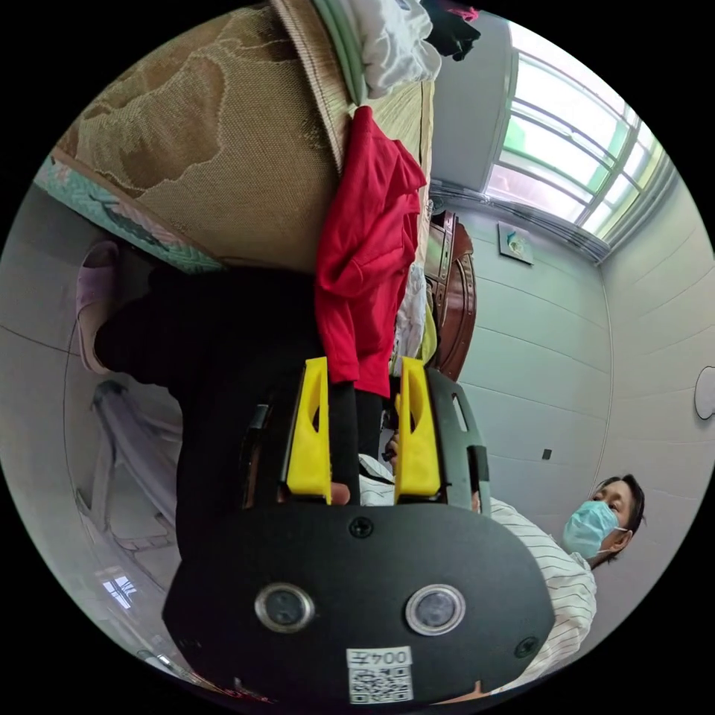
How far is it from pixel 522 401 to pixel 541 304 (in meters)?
1.072

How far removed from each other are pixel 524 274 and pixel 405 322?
198.1cm

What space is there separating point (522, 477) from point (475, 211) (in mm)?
3018

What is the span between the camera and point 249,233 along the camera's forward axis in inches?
5.23

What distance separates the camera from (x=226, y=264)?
18.3 cm

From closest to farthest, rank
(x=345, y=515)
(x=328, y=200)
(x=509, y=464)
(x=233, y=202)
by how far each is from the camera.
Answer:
1. (x=345, y=515)
2. (x=233, y=202)
3. (x=328, y=200)
4. (x=509, y=464)

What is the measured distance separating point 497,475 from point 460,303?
1646 mm

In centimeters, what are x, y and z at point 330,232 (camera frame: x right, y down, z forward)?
(-2.6, -10.8, 15.4)

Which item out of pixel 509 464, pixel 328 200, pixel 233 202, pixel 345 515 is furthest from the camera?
pixel 509 464

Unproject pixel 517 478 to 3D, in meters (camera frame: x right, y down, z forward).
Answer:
(1.495, 1.112, 1.505)

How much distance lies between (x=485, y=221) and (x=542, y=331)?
1.452 meters

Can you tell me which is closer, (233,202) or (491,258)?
(233,202)

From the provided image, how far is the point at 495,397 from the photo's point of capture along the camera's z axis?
1.663 meters

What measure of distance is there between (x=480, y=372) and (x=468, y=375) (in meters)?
0.120

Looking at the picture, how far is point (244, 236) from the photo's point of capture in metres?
0.135

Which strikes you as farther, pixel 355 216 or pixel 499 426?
pixel 499 426

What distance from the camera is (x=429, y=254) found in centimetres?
172.2

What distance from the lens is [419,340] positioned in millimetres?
923

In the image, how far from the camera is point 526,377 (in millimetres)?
1638

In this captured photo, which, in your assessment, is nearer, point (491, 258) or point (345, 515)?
point (345, 515)

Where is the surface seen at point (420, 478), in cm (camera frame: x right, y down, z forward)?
(1.9, 3.9, 6.2)

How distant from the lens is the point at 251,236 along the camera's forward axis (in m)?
0.137

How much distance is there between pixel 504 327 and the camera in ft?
5.740
